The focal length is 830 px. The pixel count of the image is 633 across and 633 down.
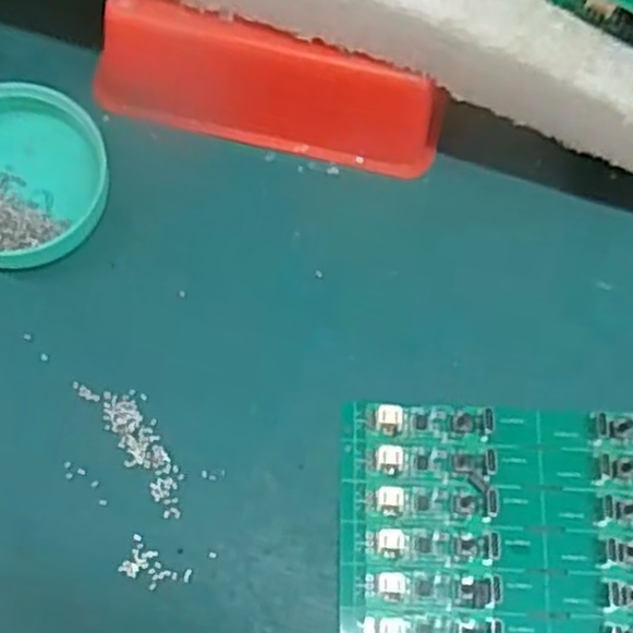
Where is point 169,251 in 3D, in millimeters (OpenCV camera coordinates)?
(-54, -23, 305)

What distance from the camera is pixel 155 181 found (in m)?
0.314

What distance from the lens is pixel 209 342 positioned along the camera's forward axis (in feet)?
0.956

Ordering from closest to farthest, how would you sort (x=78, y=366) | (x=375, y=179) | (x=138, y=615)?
(x=138, y=615)
(x=78, y=366)
(x=375, y=179)

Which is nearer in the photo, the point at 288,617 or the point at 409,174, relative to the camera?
the point at 288,617

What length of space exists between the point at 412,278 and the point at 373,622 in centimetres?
12.2

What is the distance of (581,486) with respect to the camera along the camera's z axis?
0.923 ft

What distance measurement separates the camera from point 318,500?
27.1cm

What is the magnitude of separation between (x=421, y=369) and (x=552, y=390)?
47 mm

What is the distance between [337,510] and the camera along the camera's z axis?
0.885 feet

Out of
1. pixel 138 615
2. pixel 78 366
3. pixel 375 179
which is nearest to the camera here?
pixel 138 615

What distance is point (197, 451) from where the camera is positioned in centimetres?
27.3

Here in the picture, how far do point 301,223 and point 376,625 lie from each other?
0.144 meters

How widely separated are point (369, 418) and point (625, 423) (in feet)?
0.283

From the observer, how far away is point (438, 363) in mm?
296

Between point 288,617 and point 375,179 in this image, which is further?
point 375,179

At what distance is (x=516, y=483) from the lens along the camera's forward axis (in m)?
0.279

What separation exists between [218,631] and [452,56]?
195 millimetres

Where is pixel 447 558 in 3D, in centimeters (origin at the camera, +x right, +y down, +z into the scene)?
(4.2, 7.9, 26.6)

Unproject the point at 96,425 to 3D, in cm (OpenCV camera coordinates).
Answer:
(-7.4, 3.7, 27.2)

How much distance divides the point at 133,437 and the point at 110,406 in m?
0.013

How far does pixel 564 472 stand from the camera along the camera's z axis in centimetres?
28.2
